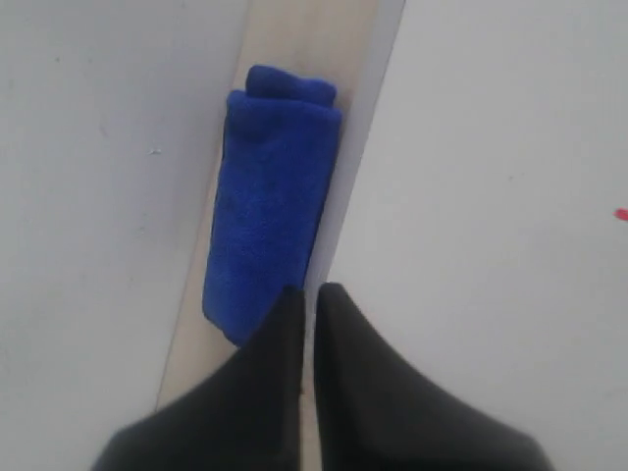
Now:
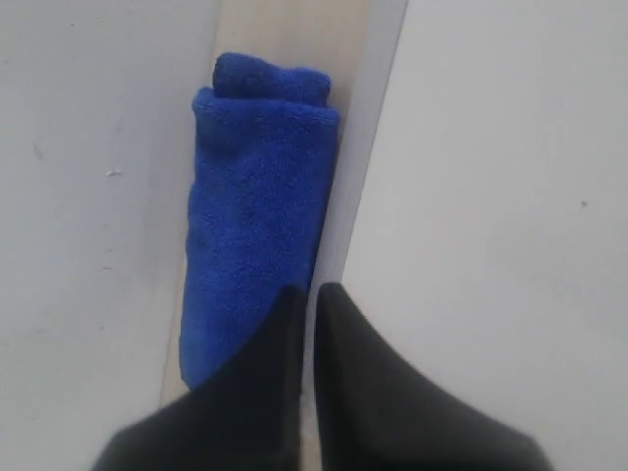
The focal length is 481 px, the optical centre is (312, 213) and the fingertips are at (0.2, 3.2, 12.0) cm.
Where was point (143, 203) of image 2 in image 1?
[174, 179]
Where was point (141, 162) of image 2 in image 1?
[176, 145]
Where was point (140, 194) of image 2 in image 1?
[173, 172]
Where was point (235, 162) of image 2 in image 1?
[261, 146]
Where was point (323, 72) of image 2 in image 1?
[331, 82]
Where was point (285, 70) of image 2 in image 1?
[302, 79]
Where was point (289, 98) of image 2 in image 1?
[306, 100]
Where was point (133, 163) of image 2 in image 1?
[171, 145]
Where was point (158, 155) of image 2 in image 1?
[189, 140]
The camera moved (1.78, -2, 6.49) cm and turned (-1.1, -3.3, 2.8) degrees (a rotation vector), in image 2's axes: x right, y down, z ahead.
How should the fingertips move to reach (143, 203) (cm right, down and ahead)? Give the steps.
In image 1: (174, 179)
Lens distortion: small
Corrected for the turn = (174, 179) rotated by (1.1, 3.3, -2.8) degrees = (202, 176)
Shift in x = 202 - 143 = 59 px
Pixels from centre = 202 - 312 = -110 px
Depth = (focal length * move right - pixels from centre * move ahead) / shift = (481 * 1.78 - (-110) * 6.49) / 59 = (856.18 - (-713.9)) / 59 = 1570.08 / 59 = 26.6 cm
Right of the camera ≈ -9.2 cm
Down from the camera ≈ -0.6 cm
Offset = (right, down, depth) - fingertips = (-9.2, -0.6, 26.6) - (0.2, 3.2, 12.0) = (-9.4, -3.8, 14.6) cm
Between the fingers? no
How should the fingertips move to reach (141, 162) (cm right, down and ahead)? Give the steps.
In image 1: (176, 145)
Lens distortion: small
Corrected for the turn = (176, 145) rotated by (1.1, 3.3, -2.8) degrees = (202, 143)
Shift in x = 202 - 141 = 61 px
Pixels from centre = 202 - 312 = -110 px
Depth = (focal length * move right - pixels from centre * move ahead) / shift = (481 * 1.78 - (-110) * 6.49) / 61 = (856.18 - (-713.9)) / 61 = 1570.08 / 61 = 25.7 cm
Right of the camera = (x - centre x) * depth / focal length = (141 - 312) * 25.7 / 481 = -9.1 cm
Down from the camera = (y - centre y) * depth / focal length = (162 - 213) * 25.7 / 481 = -2.7 cm
Offset = (right, down, depth) - fingertips = (-9.1, -2.7, 25.7) - (0.2, 3.2, 12.0) = (-9.3, -5.9, 13.7) cm
Between the fingers? no
